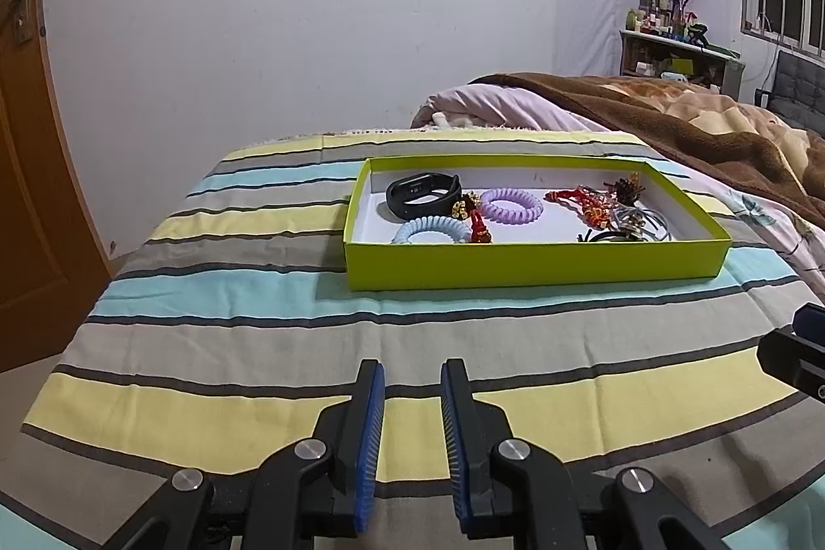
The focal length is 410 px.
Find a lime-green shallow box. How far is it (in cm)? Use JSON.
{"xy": [543, 252], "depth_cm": 23.4}
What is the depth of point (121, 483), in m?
0.132
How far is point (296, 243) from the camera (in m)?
0.300
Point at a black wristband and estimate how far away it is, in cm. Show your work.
Position in the image: (404, 193)
Edges: (386, 200), (461, 190)
Apparent span = sqrt((461 - 386)^2 + (200 - 190)^2) = 76 px
Actual span: about 6.1 cm
Distance from the camera = focal length * actual span / apparent span = 410 * 6.1 / 76 = 32.9 cm
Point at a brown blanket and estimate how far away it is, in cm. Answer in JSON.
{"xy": [752, 160], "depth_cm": 56.4}
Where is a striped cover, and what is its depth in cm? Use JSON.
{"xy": [231, 327], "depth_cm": 22.5}
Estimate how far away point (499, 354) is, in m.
0.207
